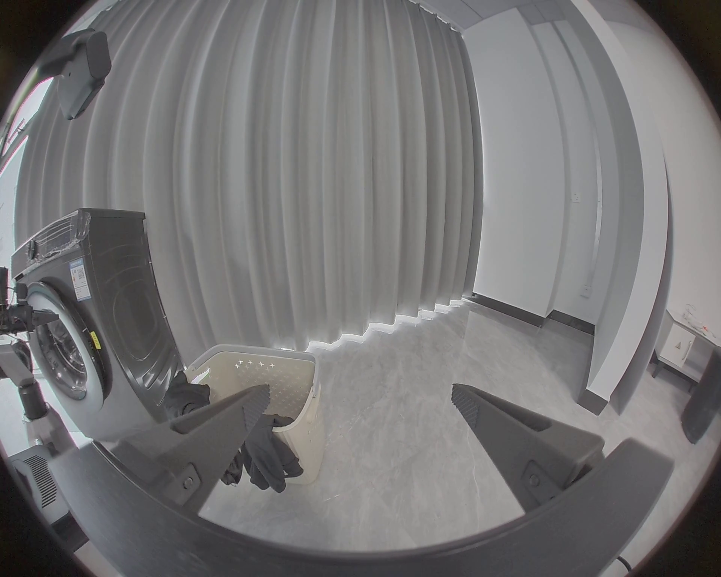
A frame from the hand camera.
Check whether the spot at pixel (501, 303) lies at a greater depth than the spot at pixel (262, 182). Yes.
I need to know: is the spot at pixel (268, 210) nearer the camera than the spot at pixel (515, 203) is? Yes.
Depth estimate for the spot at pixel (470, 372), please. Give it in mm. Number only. 870
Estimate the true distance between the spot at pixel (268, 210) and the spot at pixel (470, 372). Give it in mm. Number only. 1262
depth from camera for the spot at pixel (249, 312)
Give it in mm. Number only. 886
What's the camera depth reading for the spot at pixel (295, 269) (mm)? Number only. 909
